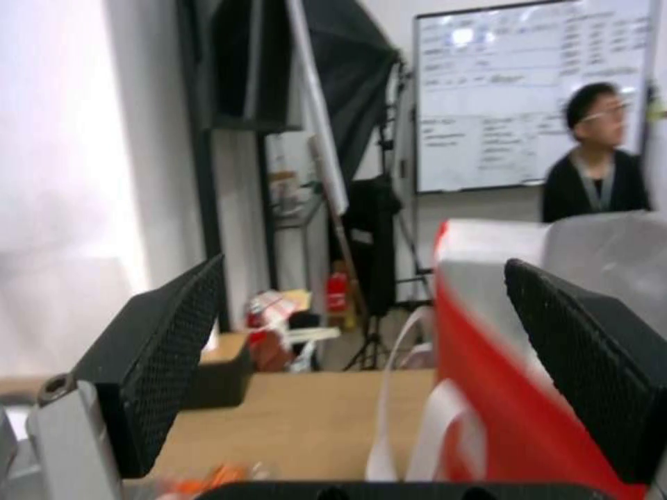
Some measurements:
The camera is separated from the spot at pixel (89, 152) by 696 mm.
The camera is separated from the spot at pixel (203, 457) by 562 mm.
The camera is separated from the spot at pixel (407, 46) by 2401 mm.
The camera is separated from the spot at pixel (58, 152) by 702 mm.
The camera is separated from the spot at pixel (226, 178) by 1069 mm.
